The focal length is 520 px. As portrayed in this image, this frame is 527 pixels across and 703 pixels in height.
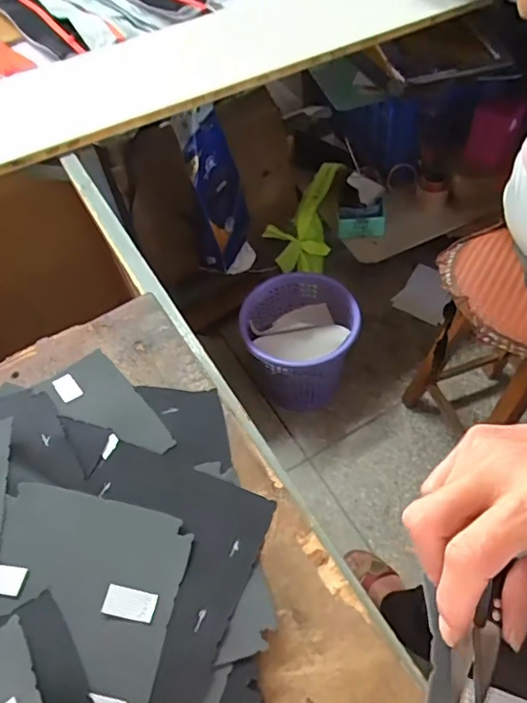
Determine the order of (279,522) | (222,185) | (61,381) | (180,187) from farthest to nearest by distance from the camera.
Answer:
(180,187), (222,185), (61,381), (279,522)

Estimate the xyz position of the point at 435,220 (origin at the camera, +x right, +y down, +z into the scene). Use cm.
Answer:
(54.7, -41.6, 163.6)

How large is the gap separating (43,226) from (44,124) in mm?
402

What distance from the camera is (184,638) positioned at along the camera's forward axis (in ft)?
1.221

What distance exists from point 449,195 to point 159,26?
0.904 meters

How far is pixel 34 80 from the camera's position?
120.6 centimetres

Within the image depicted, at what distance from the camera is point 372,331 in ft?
5.281

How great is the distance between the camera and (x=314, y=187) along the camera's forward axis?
1.682m

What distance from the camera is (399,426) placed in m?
1.387

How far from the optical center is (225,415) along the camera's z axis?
0.529m

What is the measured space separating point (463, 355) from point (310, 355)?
0.488 m

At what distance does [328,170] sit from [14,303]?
1.055m

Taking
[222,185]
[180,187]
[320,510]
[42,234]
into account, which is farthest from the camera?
[180,187]

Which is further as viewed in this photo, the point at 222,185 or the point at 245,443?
the point at 222,185

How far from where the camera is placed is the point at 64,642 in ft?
1.211

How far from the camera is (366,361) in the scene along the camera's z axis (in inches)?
61.70

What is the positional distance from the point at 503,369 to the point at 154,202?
111.3 cm

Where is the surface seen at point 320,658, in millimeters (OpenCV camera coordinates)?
(44, 233, 392)

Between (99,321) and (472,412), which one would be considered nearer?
(99,321)

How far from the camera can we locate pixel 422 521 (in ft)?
0.693

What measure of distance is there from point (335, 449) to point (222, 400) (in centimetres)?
88.8

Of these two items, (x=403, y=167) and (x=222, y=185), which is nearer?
(x=222, y=185)

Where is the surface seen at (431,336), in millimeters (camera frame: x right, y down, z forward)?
(497, -44, 1530)
